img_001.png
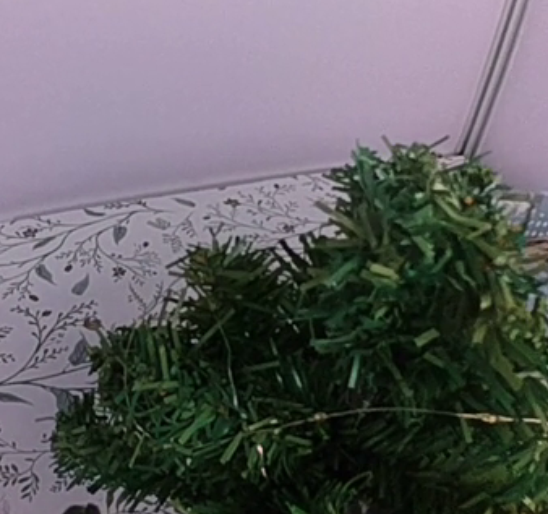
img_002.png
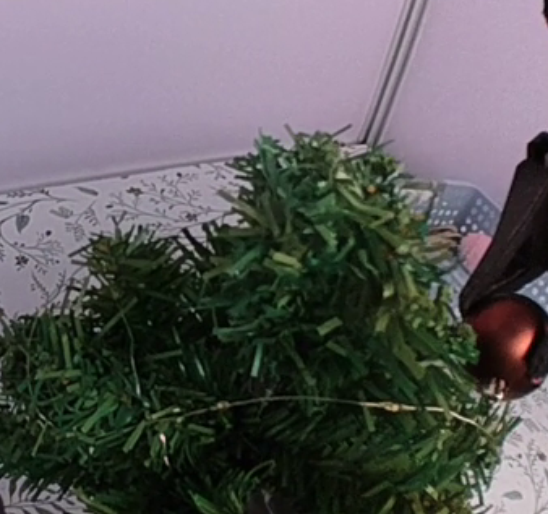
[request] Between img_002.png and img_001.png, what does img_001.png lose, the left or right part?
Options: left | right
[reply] right
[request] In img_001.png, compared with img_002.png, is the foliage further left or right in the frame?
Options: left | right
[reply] right
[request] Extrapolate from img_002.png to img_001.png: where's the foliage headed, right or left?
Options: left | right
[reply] right
